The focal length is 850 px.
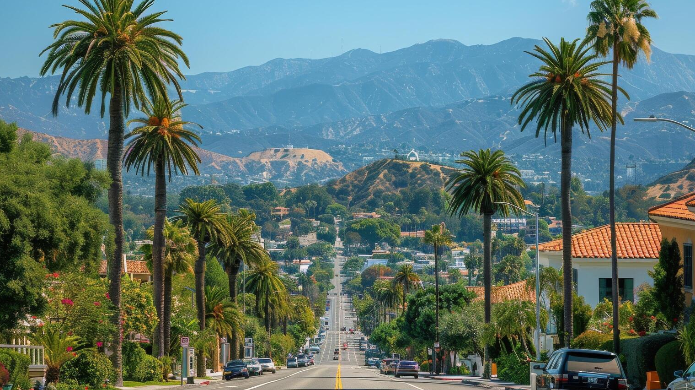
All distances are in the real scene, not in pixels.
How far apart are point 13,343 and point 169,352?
17.3 m

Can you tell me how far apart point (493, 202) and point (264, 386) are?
24930mm

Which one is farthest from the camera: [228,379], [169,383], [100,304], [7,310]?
[228,379]

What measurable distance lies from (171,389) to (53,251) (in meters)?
10.8

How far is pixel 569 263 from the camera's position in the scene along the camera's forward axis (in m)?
45.2

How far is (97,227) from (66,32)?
9396 mm

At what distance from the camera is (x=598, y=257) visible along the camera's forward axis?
59.4 meters

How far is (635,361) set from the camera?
123ft

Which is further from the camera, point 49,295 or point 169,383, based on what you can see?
point 169,383

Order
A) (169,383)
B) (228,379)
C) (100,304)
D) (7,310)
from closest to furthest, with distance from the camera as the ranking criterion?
1. (7,310)
2. (100,304)
3. (169,383)
4. (228,379)

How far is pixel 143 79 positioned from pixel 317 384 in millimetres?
17069

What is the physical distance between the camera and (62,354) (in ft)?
112

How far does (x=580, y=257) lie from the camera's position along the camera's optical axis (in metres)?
59.5

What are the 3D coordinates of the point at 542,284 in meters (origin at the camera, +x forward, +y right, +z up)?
(56.16, 12.78, -5.83)

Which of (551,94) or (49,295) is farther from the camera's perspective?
(551,94)

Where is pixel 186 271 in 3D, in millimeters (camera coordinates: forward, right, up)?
(55986, -10600, -5006)

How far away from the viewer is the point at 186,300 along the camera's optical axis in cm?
7263

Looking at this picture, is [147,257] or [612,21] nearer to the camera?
[612,21]

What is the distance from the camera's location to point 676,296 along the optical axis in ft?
125

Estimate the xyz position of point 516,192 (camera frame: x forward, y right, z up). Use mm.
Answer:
(61225, 12116, 181)

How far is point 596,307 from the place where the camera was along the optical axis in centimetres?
5334

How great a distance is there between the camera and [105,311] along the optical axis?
1524 inches

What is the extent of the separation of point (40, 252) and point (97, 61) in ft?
31.2
